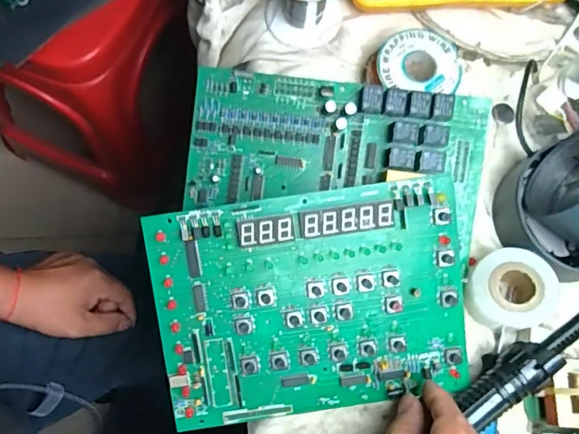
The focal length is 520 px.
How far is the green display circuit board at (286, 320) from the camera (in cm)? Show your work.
Opposite edges: (156, 322), (465, 275)
Actual span ~ 22.2 cm
Span in pixels = sqrt((465 - 156)**2 + (322 - 275)**2) = 313 px
Distance = focal length * actual span / span in pixels = 520 * 22.2 / 313 = 36.9 cm
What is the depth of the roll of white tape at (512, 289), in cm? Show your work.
Opposite edges: (465, 291), (559, 291)
Actual span ~ 7.2 cm
Span in pixels = 559 - 465 = 94 px
Distance = focal length * actual span / span in pixels = 520 * 7.2 / 94 = 39.8 cm
